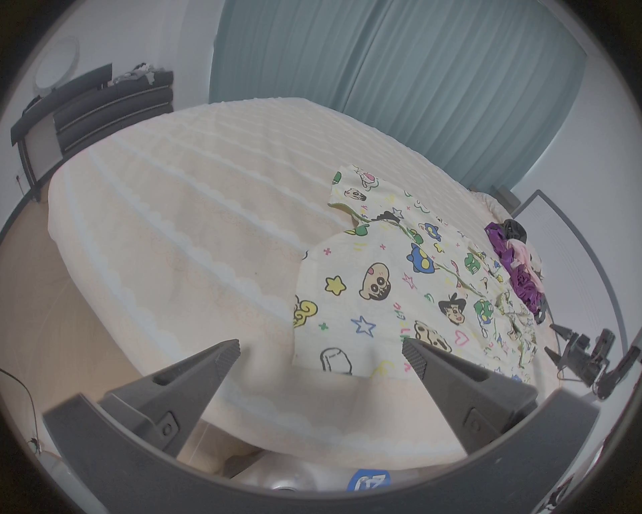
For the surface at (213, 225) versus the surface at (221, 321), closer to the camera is the surface at (221, 321).
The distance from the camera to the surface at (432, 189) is 53.4cm.
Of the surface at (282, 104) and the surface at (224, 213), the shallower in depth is the surface at (224, 213).
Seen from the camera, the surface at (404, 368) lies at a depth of 14.3cm.
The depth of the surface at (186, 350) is 10.0cm.
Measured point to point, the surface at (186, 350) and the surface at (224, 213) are 14.7cm apart.
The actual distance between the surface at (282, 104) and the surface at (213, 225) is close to 87.4cm.
